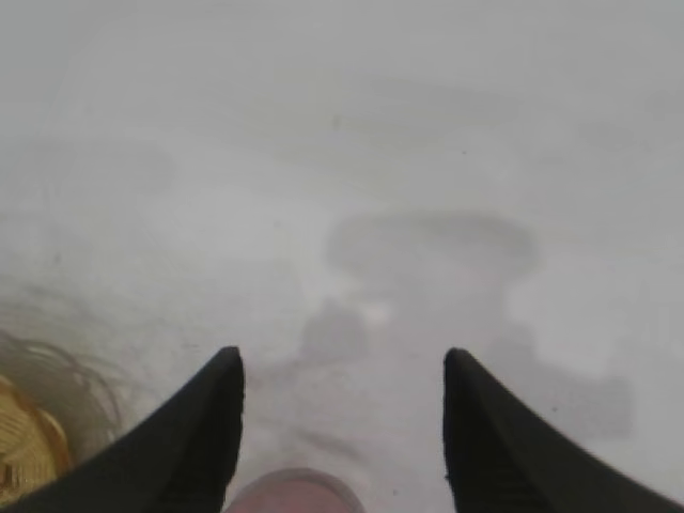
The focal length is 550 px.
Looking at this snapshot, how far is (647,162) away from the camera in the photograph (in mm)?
208

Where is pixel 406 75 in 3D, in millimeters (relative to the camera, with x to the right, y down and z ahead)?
(25, -70, 226)

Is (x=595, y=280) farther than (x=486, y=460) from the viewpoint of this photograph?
Yes

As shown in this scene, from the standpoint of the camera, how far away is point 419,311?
21.5 cm

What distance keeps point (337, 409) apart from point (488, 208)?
0.099 meters

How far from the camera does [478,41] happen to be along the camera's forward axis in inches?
8.79

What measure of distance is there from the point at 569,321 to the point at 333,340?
0.090 meters

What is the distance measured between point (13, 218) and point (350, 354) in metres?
0.163

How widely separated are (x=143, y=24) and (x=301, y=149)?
95 mm

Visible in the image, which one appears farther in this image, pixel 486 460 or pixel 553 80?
pixel 553 80

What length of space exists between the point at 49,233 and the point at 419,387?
0.173 metres

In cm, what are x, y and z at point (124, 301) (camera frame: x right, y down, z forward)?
(-9.4, 2.4, 23.5)

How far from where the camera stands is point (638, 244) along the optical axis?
0.673 feet

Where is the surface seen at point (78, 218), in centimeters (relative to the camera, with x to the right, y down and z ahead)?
(-11.7, -1.2, 24.2)

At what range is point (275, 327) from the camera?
22.3 cm

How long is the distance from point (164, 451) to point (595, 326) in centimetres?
17.2

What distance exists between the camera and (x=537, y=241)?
8.30 inches

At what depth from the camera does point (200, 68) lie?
0.792 feet

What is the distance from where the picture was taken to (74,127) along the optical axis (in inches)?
9.76

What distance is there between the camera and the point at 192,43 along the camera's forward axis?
244 mm
